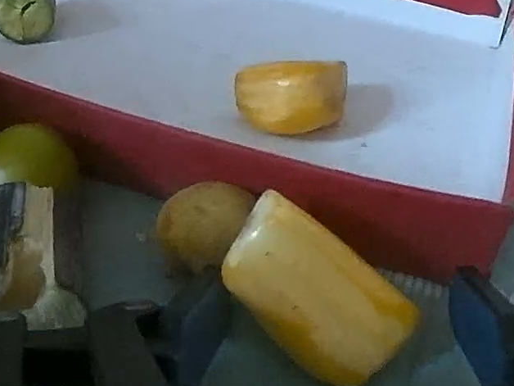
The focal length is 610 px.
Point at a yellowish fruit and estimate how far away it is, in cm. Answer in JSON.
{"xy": [204, 216], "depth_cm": 16.2}
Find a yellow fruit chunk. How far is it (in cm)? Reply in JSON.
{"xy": [313, 294], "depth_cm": 13.6}
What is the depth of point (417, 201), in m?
0.175
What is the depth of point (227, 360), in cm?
15.1
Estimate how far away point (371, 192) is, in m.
0.176
